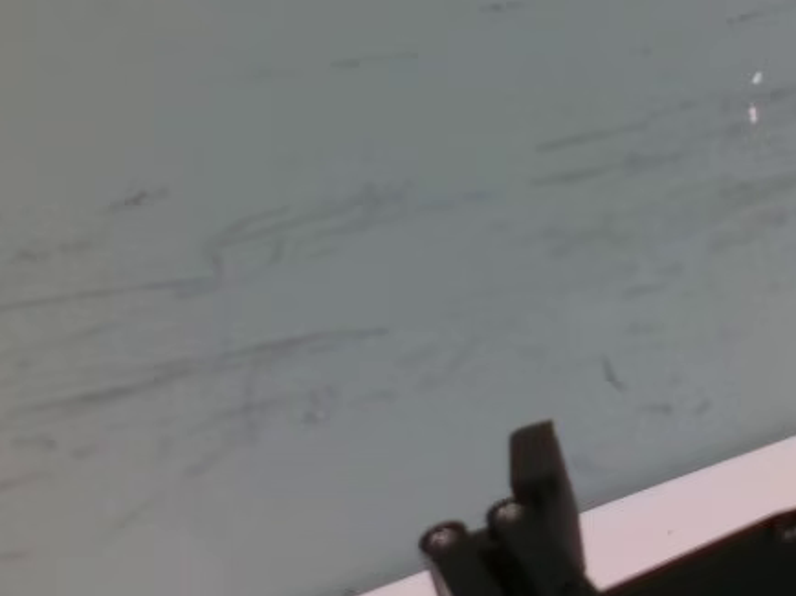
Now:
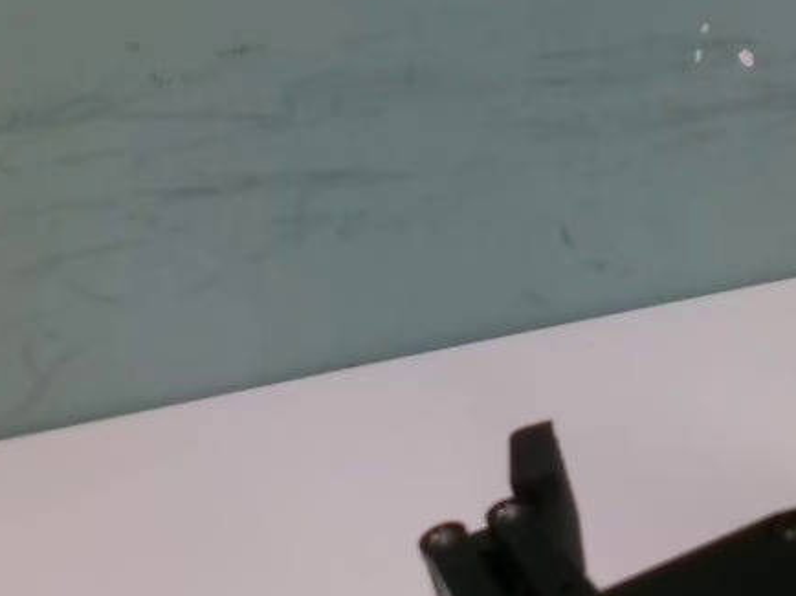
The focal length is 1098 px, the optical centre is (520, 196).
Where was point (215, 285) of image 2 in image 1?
[148, 515]
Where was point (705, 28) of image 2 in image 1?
[758, 78]
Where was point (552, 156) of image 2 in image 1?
[579, 276]
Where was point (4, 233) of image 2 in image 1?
out of view
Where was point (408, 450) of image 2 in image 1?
out of view
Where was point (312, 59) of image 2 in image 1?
[237, 197]
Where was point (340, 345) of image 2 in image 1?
[329, 568]
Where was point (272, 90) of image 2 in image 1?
[188, 246]
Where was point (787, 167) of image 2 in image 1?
out of view
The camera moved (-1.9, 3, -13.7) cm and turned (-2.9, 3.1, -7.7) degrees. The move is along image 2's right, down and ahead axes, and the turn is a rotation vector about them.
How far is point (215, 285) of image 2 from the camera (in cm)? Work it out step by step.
Same point in image 1: (148, 515)
Lens distortion: small
With the camera's turn undone = (148, 515) rotated by (2.9, -3.1, 7.7) degrees = (49, 405)
Shift in x = 49 - 215 = -166 px
Pixels from centre = 49 - 520 = -471 px
Depth = (focal length * move right - pixels from centre * move ahead) / shift = (1098 * (-1.9) - (-471) * (-13.7)) / (-166) = (-2086.2 - 6452.7) / (-166) = -8538.9 / (-166) = 51.4 cm
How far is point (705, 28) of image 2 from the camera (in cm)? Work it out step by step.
Same point in image 1: (758, 78)
Lens distortion: small
With the camera's turn undone = (758, 78) rotated by (2.9, -3.1, 7.7) degrees = (715, 52)
Shift in y = 52 - 28 = 24 px
Pixels from centre = 52 - 196 = -144 px
Depth = (focal length * move down - pixels from centre * move ahead) / shift = (1098 * 3 - (-144) * (-13.7)) / 24 = (3294 - 1972.8) / 24 = 1321.2 / 24 = 55.1 cm
